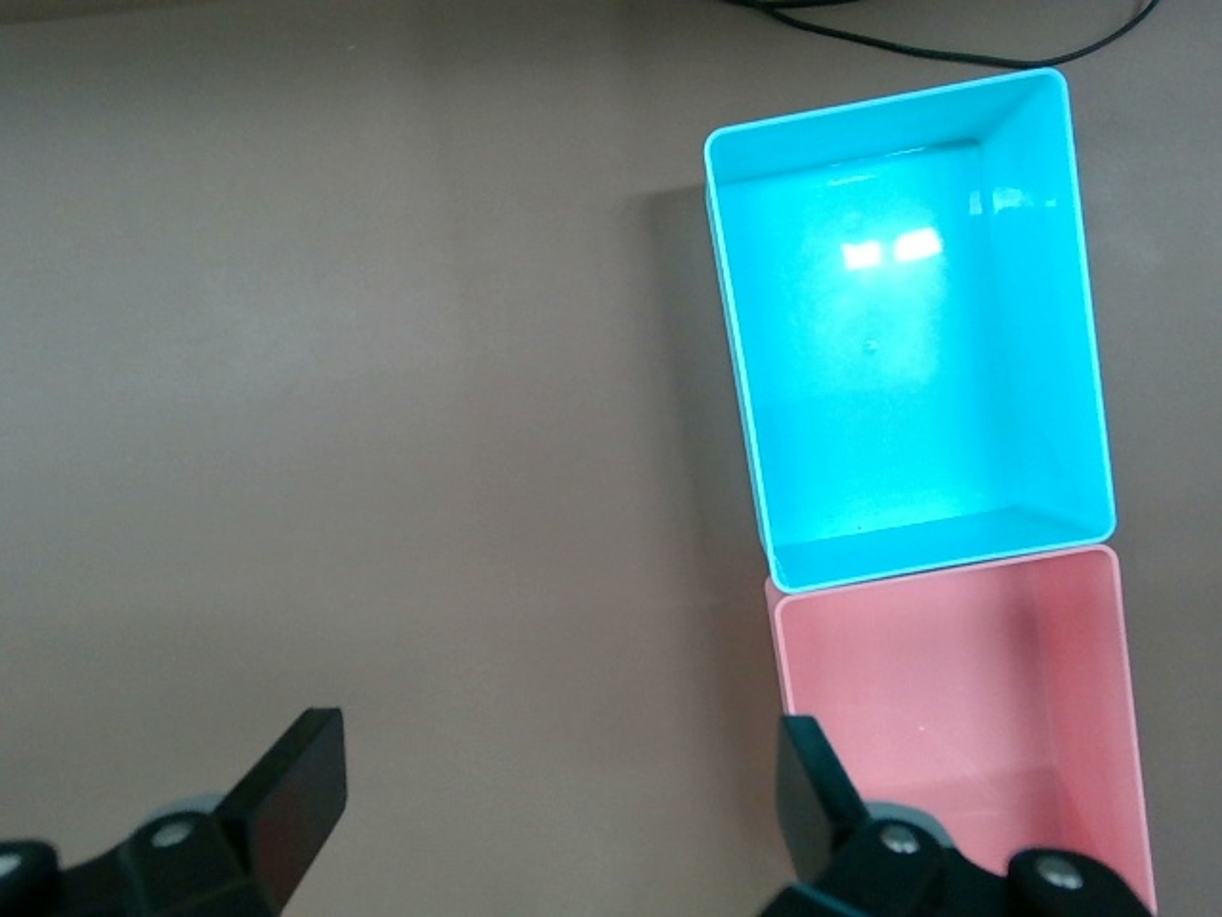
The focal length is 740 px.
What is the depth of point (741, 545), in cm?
61.5
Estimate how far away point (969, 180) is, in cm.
58.8
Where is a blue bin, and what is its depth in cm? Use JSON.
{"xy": [902, 243], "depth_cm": 59.4}
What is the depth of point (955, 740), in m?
0.624
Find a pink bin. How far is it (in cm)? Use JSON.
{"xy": [969, 692], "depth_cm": 62.0}
